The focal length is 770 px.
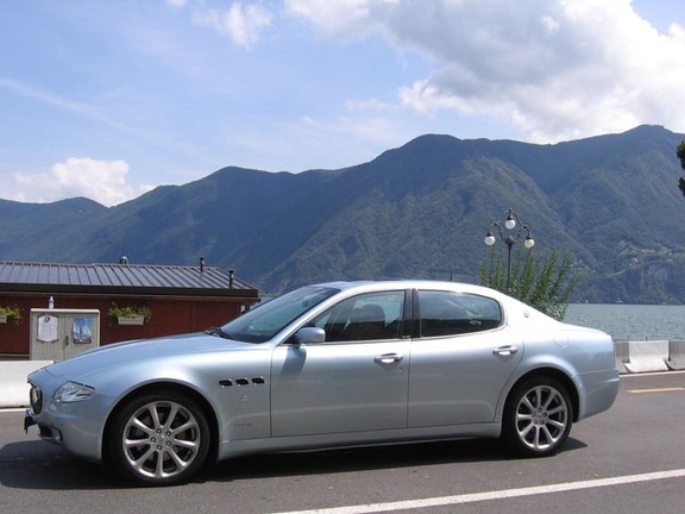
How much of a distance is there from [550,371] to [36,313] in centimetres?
921

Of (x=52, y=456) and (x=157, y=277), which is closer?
(x=52, y=456)

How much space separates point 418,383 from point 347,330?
2.31 feet

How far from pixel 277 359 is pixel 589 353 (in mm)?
2955

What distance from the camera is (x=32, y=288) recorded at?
17.8 metres

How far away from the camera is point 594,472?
6215 millimetres

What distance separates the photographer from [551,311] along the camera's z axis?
33361 mm

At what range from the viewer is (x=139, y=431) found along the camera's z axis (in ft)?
17.9

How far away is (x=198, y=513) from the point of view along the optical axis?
491 centimetres

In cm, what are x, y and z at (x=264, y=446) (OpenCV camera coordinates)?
(-58, 140, 571)

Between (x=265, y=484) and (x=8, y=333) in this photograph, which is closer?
(x=265, y=484)

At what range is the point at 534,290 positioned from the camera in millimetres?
33444

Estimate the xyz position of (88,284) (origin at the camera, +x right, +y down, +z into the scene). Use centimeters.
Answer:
(-601, 66, 1821)

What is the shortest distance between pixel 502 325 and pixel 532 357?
368 mm

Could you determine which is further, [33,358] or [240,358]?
[33,358]

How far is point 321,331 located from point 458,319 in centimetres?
140

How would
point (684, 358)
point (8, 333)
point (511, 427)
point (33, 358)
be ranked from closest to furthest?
point (511, 427) → point (33, 358) → point (684, 358) → point (8, 333)

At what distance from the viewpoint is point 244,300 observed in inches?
760

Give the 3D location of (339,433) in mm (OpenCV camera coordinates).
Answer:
(-23, 1355, 5930)

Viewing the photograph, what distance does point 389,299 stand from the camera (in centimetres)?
646

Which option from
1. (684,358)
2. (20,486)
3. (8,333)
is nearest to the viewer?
(20,486)

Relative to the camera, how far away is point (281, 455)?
6.68m

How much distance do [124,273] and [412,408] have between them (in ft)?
56.6
